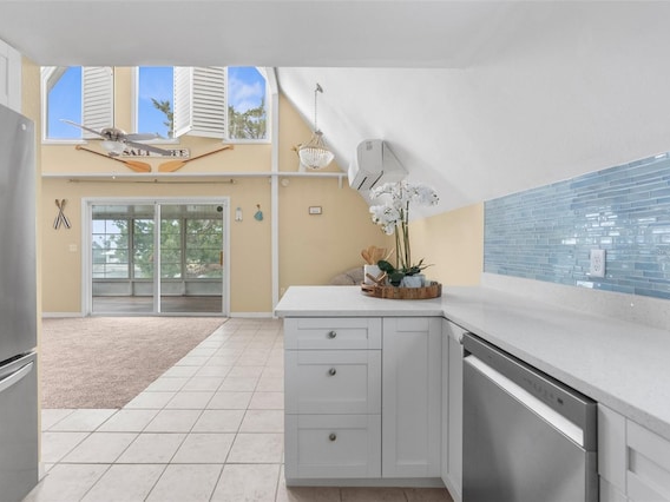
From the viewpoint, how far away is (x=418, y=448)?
1.67m

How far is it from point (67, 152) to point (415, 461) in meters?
6.60

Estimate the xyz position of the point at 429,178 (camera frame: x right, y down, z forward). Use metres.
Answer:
(0.76, -0.58, 2.98)

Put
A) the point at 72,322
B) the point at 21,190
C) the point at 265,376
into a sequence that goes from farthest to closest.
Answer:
the point at 72,322 > the point at 265,376 > the point at 21,190

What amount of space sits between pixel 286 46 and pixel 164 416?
7.90 ft

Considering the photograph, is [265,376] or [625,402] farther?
[265,376]

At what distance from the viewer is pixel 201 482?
5.86 feet

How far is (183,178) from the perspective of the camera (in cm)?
566

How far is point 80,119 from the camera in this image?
5671 millimetres

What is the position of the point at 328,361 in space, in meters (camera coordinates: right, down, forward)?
(-0.03, 0.50, 1.65)

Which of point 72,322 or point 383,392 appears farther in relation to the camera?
point 72,322

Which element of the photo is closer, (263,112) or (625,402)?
(625,402)

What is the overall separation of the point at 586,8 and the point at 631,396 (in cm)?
110

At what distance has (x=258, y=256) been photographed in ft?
19.0

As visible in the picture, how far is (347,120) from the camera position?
3.81 m

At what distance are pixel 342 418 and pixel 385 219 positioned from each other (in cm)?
104

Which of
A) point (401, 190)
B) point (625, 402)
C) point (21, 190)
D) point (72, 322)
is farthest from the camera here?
point (72, 322)

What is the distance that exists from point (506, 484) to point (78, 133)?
22.9 feet

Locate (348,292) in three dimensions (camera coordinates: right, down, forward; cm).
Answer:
(8, 25, 217)

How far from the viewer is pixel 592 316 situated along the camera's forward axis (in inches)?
60.0

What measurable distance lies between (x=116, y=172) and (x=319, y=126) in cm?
327

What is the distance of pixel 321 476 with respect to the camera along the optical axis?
1.66 metres

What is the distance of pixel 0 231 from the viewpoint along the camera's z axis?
1.33 m
